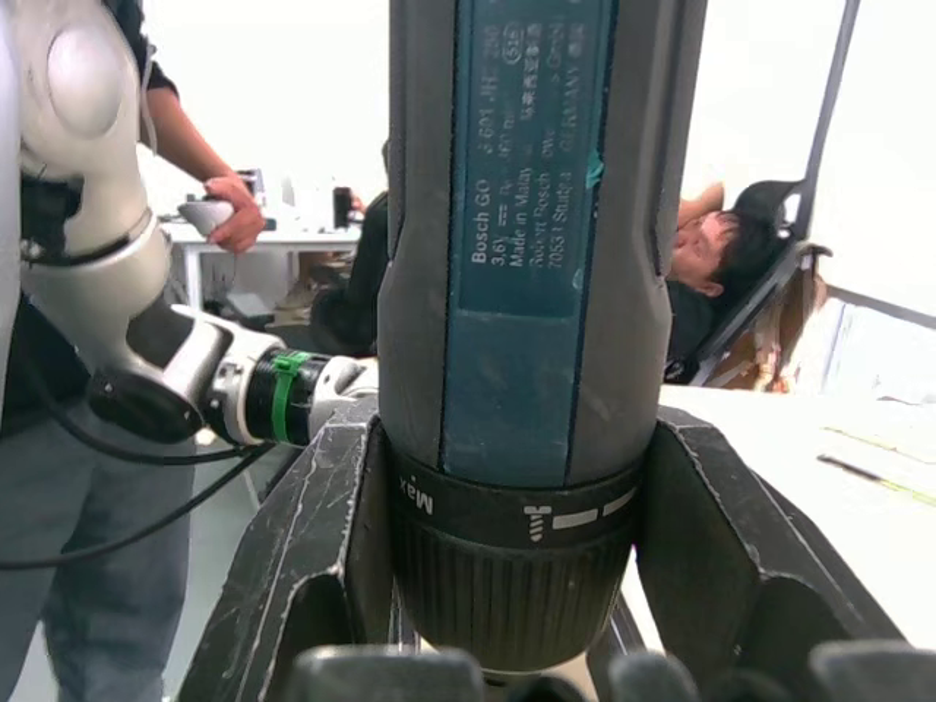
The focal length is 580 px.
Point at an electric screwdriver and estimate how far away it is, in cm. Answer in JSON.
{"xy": [541, 110], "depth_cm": 5.9}
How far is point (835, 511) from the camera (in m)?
0.43
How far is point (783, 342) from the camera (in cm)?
130.0
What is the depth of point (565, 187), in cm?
6.1
